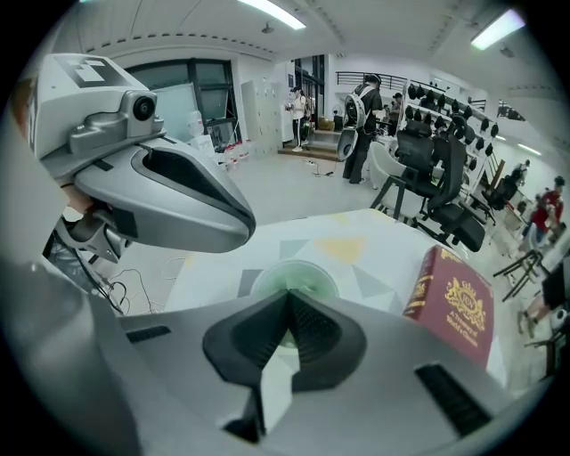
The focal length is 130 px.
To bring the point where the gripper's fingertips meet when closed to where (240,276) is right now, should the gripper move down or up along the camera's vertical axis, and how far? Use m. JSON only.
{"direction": "down", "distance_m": 0.034}

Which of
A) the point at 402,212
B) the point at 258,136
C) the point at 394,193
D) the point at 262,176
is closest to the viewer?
the point at 402,212

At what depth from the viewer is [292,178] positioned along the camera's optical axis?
84.36 inches

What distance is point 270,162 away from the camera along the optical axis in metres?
2.771

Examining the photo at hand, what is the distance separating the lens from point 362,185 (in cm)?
189.7

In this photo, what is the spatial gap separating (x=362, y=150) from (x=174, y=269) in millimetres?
2716

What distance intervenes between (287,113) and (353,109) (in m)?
2.478

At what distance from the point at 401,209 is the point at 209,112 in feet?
12.420

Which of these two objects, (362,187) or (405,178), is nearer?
(405,178)

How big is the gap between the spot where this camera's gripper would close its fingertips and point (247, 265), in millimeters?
131

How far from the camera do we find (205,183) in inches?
2.46

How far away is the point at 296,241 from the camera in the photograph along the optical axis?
0.251 metres

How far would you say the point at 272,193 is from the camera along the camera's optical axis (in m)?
1.842

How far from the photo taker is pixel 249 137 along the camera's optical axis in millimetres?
2822

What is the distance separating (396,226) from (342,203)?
141.9cm

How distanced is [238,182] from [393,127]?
12.613 ft

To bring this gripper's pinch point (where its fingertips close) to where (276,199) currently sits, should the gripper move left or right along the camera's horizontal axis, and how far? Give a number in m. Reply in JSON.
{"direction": "left", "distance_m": 0.176}

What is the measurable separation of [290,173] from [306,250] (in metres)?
2.271

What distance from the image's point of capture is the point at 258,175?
2325 millimetres

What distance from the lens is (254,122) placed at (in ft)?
8.210

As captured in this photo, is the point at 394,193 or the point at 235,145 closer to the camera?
the point at 394,193

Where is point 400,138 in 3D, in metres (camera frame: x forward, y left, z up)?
(1.180, -1.340, 1.040)

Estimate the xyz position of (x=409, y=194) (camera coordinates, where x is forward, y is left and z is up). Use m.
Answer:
(0.884, -0.994, 0.243)

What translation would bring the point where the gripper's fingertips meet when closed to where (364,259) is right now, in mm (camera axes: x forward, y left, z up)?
(103, -136, -9)

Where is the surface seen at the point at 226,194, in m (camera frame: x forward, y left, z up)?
(0.066, 0.034, 0.015)

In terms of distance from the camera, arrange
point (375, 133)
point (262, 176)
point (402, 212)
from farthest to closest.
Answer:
point (262, 176)
point (375, 133)
point (402, 212)

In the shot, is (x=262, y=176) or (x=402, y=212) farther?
(x=262, y=176)
